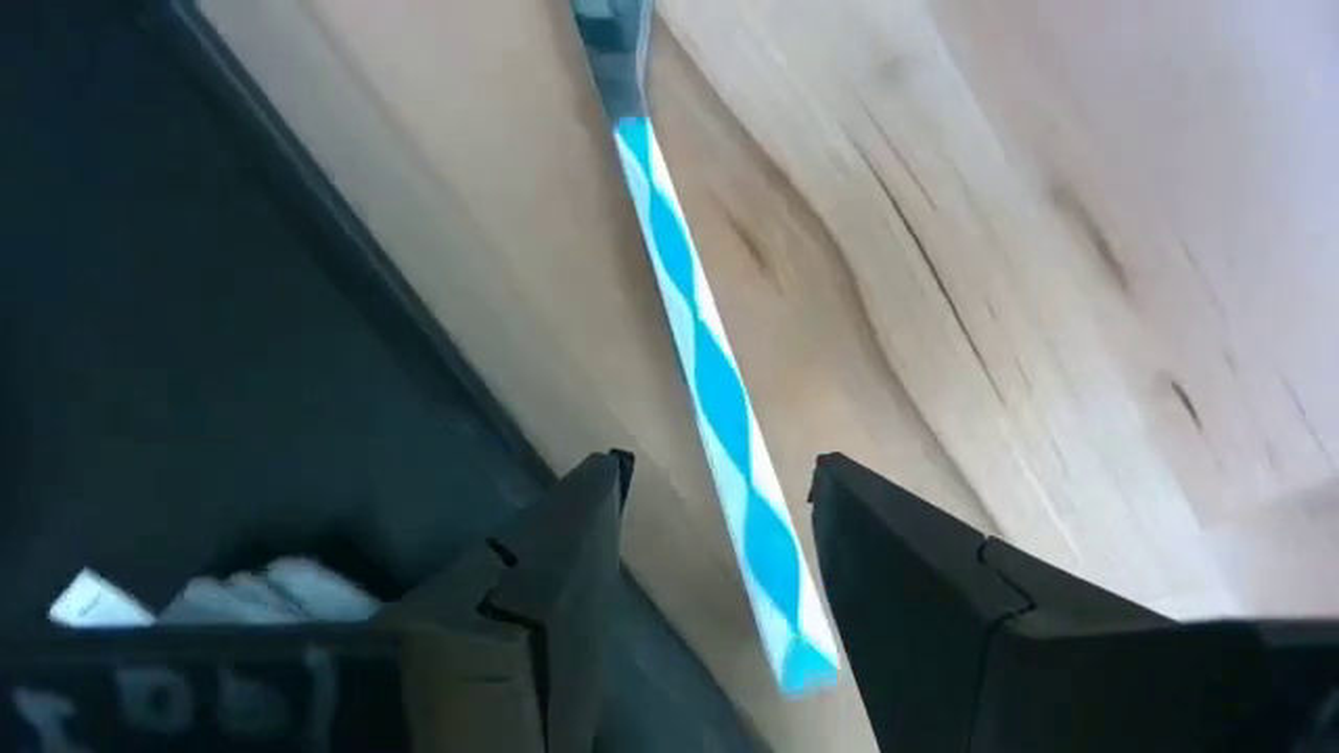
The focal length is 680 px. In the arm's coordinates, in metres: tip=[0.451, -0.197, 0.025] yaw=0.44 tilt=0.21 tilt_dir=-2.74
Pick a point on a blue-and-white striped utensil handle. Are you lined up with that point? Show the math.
Blue-and-white striped utensil handle: pixel (712, 398)
Spot straight below the gripper: (746, 433)
Error right in the image ≈ -0.006 m
Error up in the image ≈ 0.007 m
Image right, in the arm's axes = (cos(yaw), sin(yaw)) = (cos(0.44), sin(0.44)) = (0.905, 0.426)
Image up, in the arm's axes = (-sin(yaw), cos(yaw)) = (-0.426, 0.905)
Move = error right * image right + error up * image up = -0.006 * (0.905, 0.426) + 0.007 * (-0.426, 0.905) = (-0.008, 0.004) m
Goal = tip + move = (0.451, -0.197) + (-0.008, 0.004) = (0.443, -0.193) m
Distance to move = sqrt((-0.008)^2 + 0.004^2) = 0.009 m
Lined up (within 0.02 m)? 0.009 < 0.02, so yes
